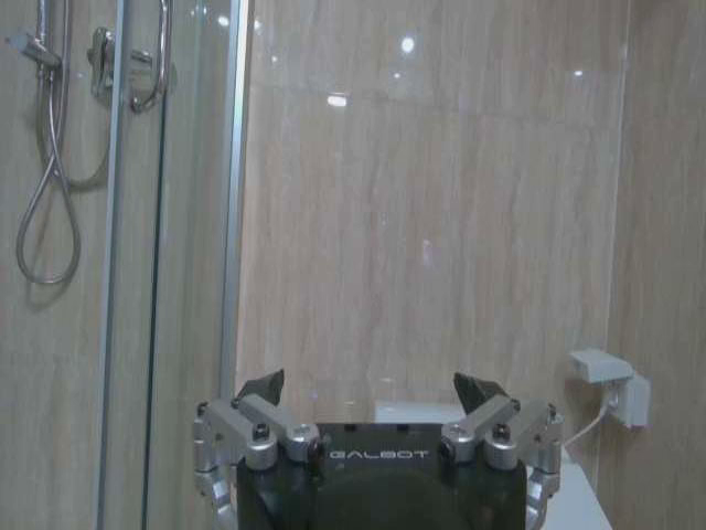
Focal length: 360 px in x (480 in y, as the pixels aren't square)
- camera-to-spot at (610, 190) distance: 102.2 centimetres
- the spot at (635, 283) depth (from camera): 94.3 centimetres
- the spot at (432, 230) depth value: 99.3 centimetres
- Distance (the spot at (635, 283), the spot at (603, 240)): 12.4 centimetres
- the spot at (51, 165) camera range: 92.5 centimetres
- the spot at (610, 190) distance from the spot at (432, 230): 53.8 centimetres
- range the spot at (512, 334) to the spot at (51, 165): 128.8 centimetres
